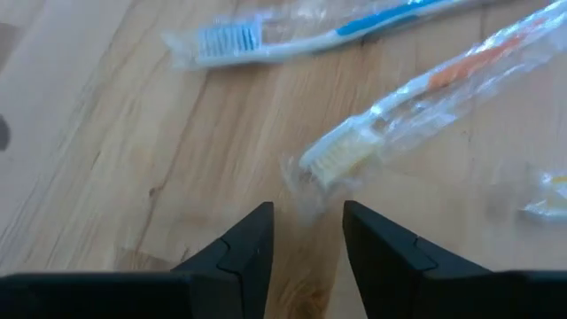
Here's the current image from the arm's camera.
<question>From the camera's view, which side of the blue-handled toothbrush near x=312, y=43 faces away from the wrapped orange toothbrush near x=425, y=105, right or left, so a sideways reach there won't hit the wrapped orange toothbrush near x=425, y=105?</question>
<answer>left</answer>
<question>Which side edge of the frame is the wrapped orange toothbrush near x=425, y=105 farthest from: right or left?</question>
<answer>left</answer>
